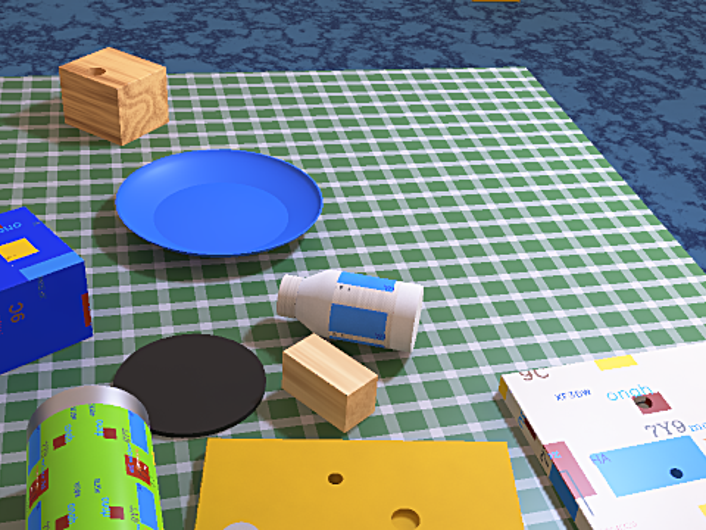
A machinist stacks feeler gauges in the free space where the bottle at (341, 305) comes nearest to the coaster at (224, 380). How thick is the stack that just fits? about 0.032 metres
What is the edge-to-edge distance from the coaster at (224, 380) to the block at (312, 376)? about 0.011 metres
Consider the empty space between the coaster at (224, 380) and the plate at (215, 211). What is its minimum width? about 0.075 metres
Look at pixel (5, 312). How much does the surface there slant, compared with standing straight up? about 0 degrees
